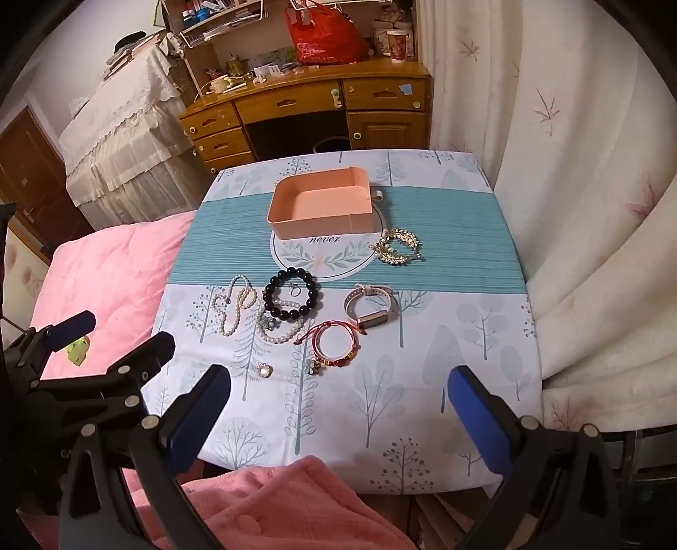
Between the surface at column 240, row 419 and the surface at column 321, row 301, what's the distance?
Answer:
21.1 centimetres
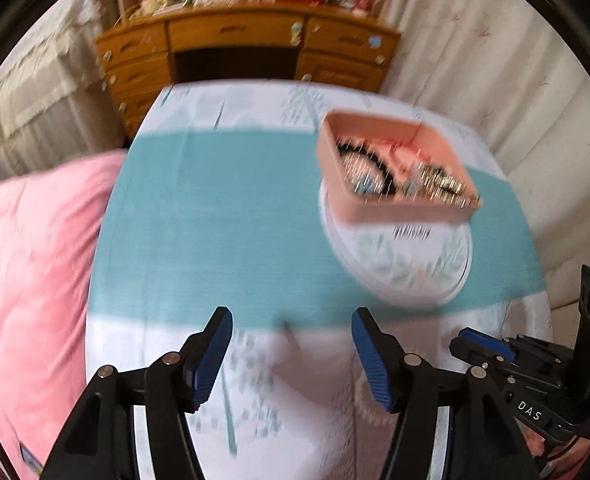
Between the surface at column 330, row 53 and the surface at column 115, row 281, what's the distance?
Answer:
94.0 centimetres
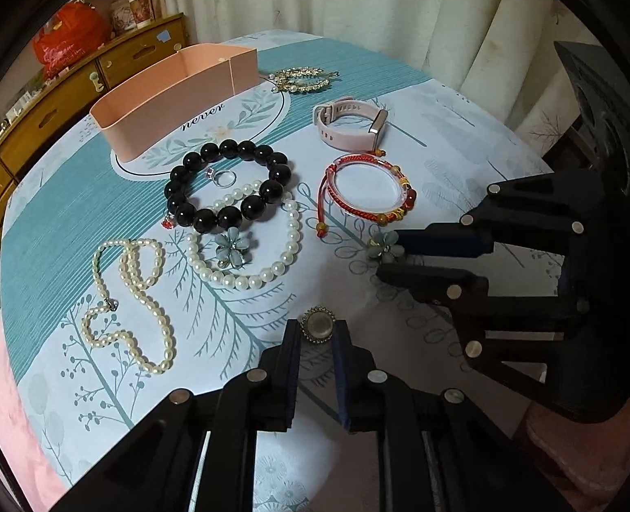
Between the surface at column 251, row 242 and the surface at column 455, row 270, what's the distance?
Answer:
11.4 centimetres
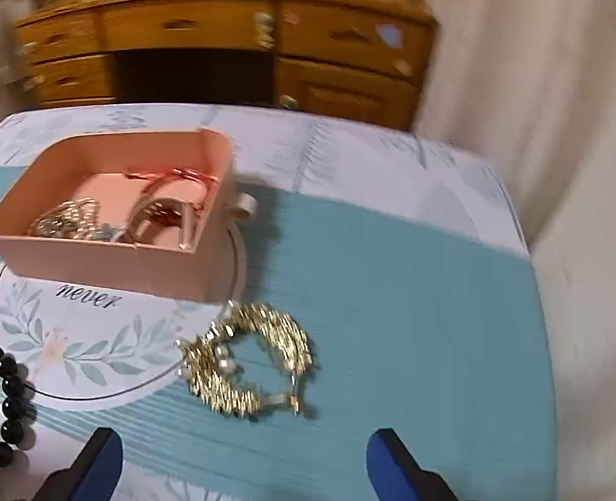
Between the surface at column 119, row 489 and the surface at column 93, row 102, what's the distance?
Answer:
120.1 centimetres
